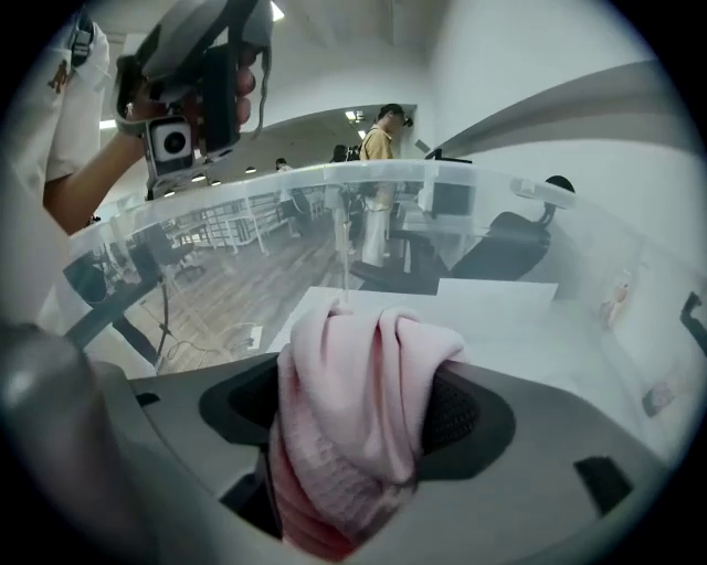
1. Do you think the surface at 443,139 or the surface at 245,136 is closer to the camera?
surface at 443,139
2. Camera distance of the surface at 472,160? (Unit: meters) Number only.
1.10
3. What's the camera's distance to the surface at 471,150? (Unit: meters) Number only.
1.08
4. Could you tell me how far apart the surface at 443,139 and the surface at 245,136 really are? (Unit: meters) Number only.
3.25
